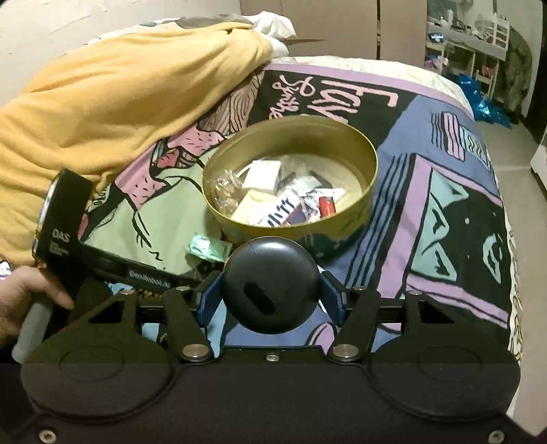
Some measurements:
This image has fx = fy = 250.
estimated depth of the spot at (257, 104): 66.9 cm
camera-to-spot at (204, 59) distance: 59.1 cm
camera distance the spot at (439, 46) minus the spot at (250, 291): 125.1 cm
depth order the spot at (283, 146) vs the spot at (171, 267) - farther: the spot at (283, 146)
distance the spot at (257, 104) to the spot at (250, 291): 65.0 cm
distance camera to the spot at (136, 72): 48.5 cm
Euclidean distance the spot at (171, 267) to the spot at (136, 72): 47.5 cm
